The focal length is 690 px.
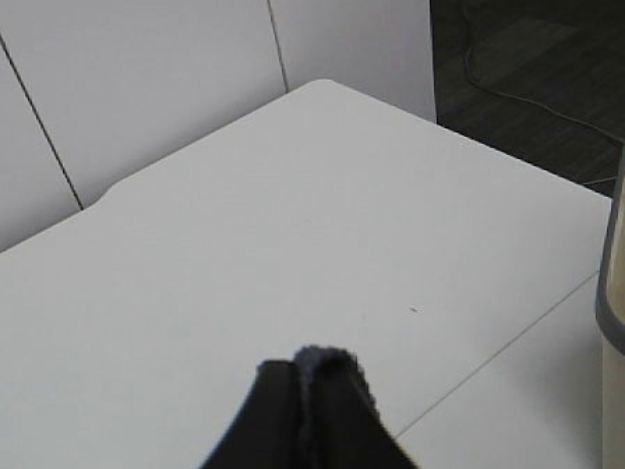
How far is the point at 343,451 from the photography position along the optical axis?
8.7 cm

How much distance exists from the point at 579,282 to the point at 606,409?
257 mm

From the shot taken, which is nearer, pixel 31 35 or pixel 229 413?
pixel 229 413

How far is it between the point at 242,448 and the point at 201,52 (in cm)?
100.6

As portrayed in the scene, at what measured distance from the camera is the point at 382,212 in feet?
2.760

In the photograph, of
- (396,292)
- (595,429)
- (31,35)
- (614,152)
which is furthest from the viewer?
(614,152)

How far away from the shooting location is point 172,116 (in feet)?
3.439

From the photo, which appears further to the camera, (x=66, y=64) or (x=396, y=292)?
(x=66, y=64)

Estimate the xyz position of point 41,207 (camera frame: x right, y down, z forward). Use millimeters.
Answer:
(-384, -39, 970)

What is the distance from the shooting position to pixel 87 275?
0.849 metres

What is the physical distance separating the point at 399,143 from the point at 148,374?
466 mm

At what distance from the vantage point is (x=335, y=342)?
0.695 m

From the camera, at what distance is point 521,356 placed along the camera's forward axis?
641 mm

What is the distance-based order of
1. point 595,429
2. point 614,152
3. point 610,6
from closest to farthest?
point 595,429 < point 614,152 < point 610,6

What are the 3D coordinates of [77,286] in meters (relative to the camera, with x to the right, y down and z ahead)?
(-0.286, 0.064, 0.836)

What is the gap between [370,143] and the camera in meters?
0.966

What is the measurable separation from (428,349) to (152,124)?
57.8cm

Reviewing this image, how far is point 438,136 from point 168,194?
0.383 metres

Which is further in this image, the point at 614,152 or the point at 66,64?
the point at 614,152

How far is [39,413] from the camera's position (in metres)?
0.693

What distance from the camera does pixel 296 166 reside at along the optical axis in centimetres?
95.3

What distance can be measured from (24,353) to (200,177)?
0.340 m

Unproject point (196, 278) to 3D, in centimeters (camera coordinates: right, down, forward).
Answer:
(-13.7, 5.2, 80.8)
